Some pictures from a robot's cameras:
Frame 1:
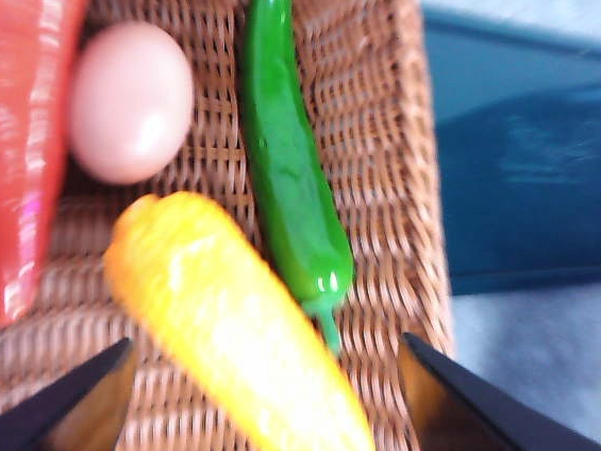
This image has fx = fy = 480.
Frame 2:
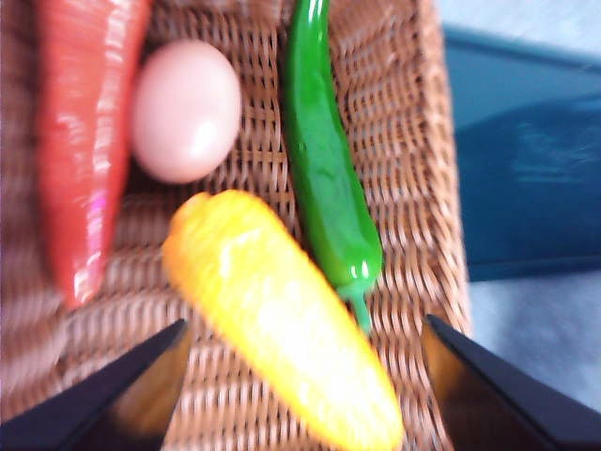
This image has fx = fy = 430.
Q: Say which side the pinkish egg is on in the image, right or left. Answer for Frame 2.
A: left
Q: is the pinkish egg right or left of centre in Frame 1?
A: left
